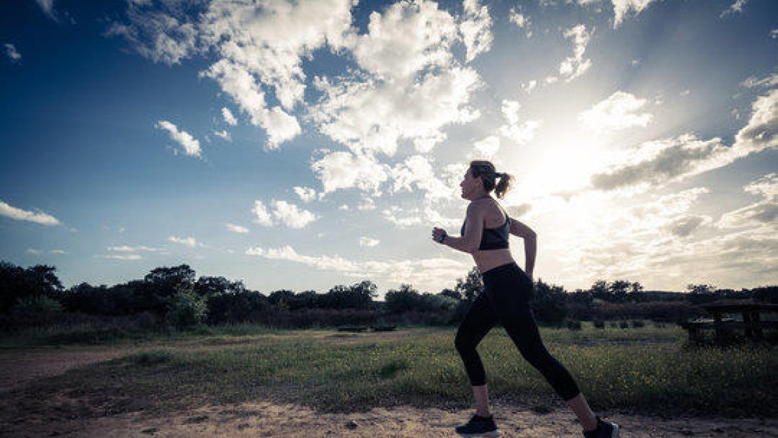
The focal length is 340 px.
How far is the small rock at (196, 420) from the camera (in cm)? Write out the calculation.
Endpoints: (186, 422), (208, 418)
Actual span: about 29.1 cm
Span in pixels = sqrt((208 - 186)^2 + (422 - 418)^2) = 22 px
Depth = focal length * actual span / span in pixels = 340 * 29.1 / 22 = 449.7 cm
